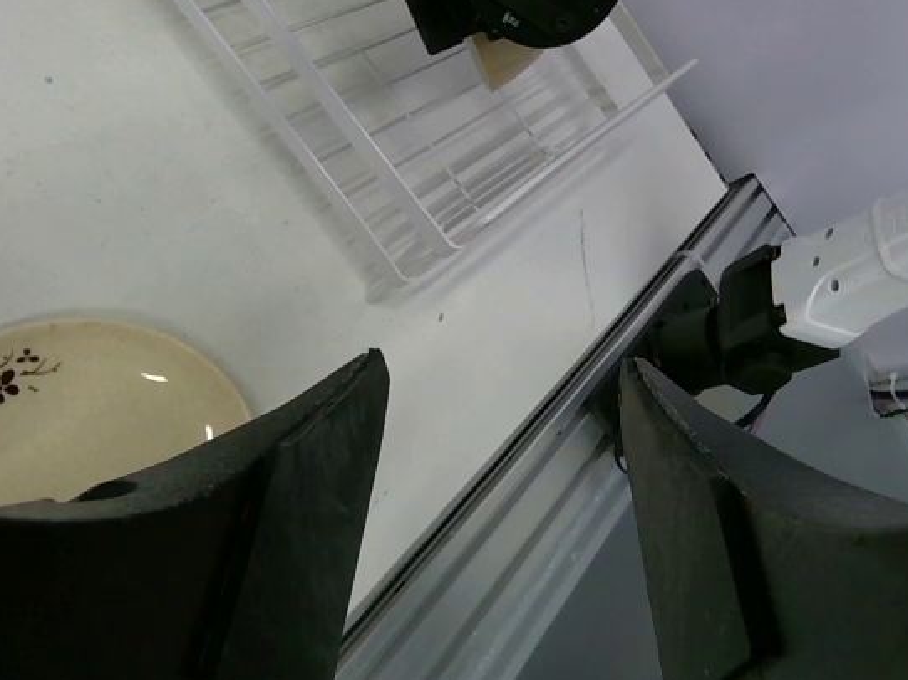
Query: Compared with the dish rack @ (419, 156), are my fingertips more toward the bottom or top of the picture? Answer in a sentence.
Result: The fingertips are closer to the bottom edge than the dish rack @ (419, 156).
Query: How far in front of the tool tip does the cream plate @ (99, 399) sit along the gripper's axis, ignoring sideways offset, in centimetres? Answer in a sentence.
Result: The fingertips would draw even with the cream plate @ (99, 399) after a forward move of 7.2 cm.
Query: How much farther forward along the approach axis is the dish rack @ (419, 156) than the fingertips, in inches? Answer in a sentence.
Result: Measured along the approach axis, the fingertips are short of the dish rack @ (419, 156) by 11.4 in.
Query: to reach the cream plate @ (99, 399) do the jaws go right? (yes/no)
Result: No.
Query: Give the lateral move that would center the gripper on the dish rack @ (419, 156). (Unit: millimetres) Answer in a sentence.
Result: Compared with the fingertips, the dish rack @ (419, 156) sits off to the side by 74 mm left.
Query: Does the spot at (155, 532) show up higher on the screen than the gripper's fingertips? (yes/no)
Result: No.
